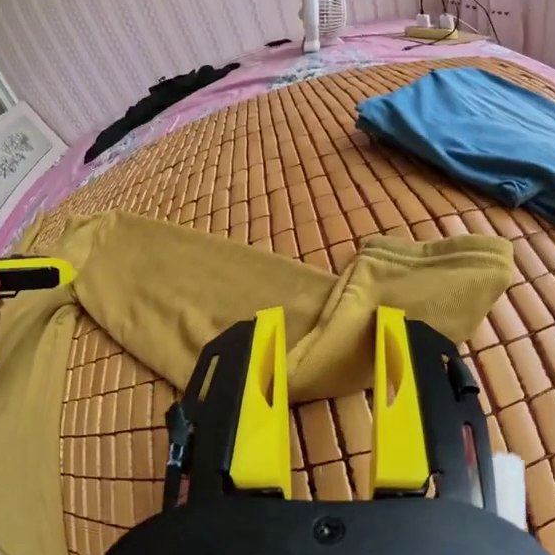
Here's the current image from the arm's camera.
<question>Which object, point <154, 282> or point <344, 78>, has more distance to the camera?</question>
<answer>Of the two, point <154, 282> and point <344, 78>, the farther is point <344, 78>.</answer>
<question>Tell me the distance from the viewpoint to point <176, 310>. (Unit: mm)</question>
<answer>Point <176, 310> has a depth from the camera of 255 millimetres.</answer>
<question>Could you figure out which of point <535, 497> and point <129, 409> is farther away?</question>
<answer>Between point <535, 497> and point <129, 409>, the greater distance from the camera belongs to point <129, 409>.</answer>
<question>Checking: how far is point <129, 409> from point <535, 497> in mm?</question>
<answer>Measured point to point, point <129, 409> and point <535, 497> are 320 millimetres apart.</answer>
<question>Find the depth of point <276, 123>. (Unit: mm)</question>
<answer>The distance between the lens and point <276, 123> is 481 millimetres.</answer>
<question>Let me know the depth of point <259, 136>. (Unit: mm)</question>
<answer>Along the camera's viewing axis, point <259, 136> is 463 millimetres out.</answer>
<question>Give me the direct distance from point <276, 123> to point <154, 282>. (Unit: mm)</question>
<answer>The distance of point <276, 123> from point <154, 282> is about 364 millimetres.</answer>
